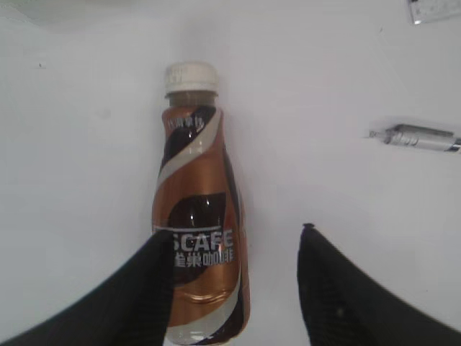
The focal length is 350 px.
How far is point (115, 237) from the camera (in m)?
0.249
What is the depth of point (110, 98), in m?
0.243
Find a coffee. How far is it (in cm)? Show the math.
Position in the image: (200, 224)
Edge pixels: (152, 208), (239, 199)
Size in the image = √((239 - 152)² + (208 - 199)²) = 87 px
Actual size ≈ 5.1 cm
Distance = focal length · actual size / size in the image = 350 · 5.1 / 87 = 20.5 cm
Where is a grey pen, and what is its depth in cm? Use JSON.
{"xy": [418, 139], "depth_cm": 24.6}
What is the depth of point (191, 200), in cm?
19.7
